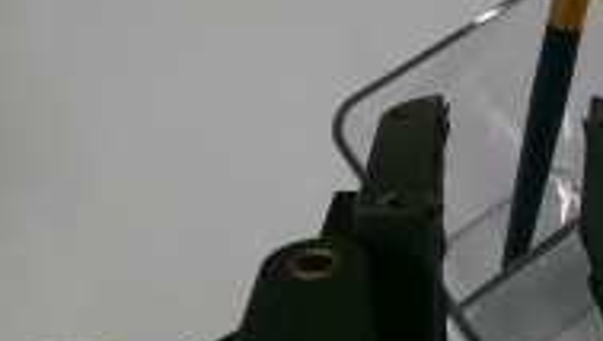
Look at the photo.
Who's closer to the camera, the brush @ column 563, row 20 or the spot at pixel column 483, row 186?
brush @ column 563, row 20

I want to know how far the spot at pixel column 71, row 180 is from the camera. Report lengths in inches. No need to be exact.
11

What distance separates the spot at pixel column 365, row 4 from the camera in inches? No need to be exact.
11

